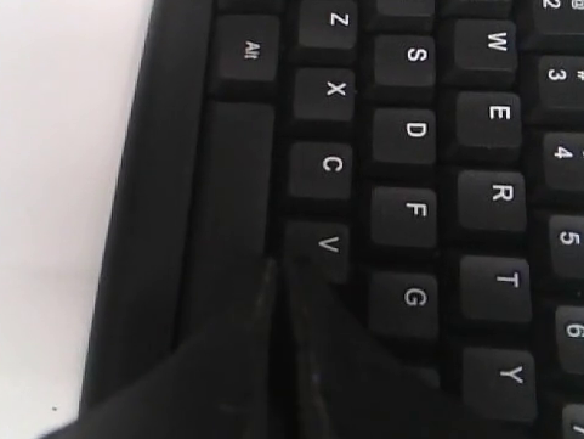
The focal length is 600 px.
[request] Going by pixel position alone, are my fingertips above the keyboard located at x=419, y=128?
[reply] no
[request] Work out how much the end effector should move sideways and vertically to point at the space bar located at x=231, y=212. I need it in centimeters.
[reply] left 1.1, up 1.5
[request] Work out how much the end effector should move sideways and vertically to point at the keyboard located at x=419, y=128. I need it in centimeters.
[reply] right 3.3, up 3.2
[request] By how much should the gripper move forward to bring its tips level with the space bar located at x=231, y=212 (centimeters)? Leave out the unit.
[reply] 2.4
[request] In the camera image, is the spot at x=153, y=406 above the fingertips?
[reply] no
